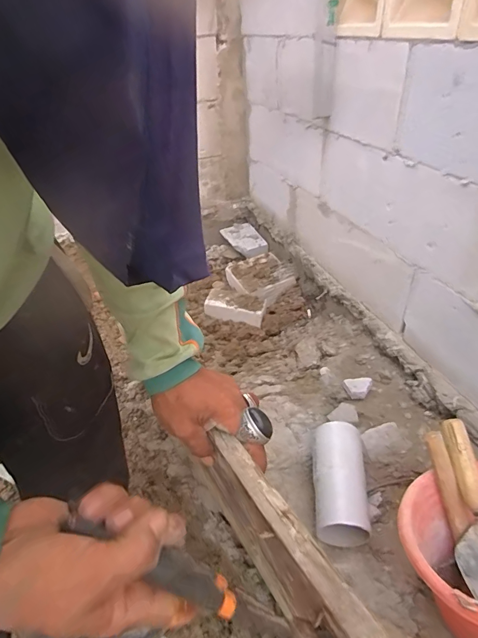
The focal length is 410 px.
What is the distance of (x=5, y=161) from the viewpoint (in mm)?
224

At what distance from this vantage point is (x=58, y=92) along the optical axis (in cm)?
16.2

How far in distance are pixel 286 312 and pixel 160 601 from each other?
3.947 feet

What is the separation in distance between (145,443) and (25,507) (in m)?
0.68

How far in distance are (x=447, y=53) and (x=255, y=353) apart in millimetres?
860

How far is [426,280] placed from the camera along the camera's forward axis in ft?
2.80

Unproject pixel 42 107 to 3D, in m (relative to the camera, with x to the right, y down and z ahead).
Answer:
(-0.079, -0.085, 0.163)

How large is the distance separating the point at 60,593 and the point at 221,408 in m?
0.20

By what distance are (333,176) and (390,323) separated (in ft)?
1.40

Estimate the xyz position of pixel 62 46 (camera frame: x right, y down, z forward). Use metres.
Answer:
(-0.068, -0.105, 0.157)

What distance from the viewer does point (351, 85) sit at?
933 mm

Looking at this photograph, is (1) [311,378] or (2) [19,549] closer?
(2) [19,549]

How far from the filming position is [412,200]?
837mm

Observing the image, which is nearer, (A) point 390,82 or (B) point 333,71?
(A) point 390,82

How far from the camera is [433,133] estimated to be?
0.75 metres

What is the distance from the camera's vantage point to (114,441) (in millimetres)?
557

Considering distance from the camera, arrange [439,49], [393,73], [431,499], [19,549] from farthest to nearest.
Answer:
[393,73], [439,49], [431,499], [19,549]

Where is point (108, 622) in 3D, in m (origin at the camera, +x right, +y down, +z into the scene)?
(-0.080, 0.185, 0.248)

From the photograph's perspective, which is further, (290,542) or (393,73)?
(393,73)

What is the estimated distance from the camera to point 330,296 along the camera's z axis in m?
1.21

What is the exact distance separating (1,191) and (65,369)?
0.26m

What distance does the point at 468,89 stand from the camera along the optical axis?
0.66 m

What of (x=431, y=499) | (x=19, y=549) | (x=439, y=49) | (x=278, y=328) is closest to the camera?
(x=19, y=549)
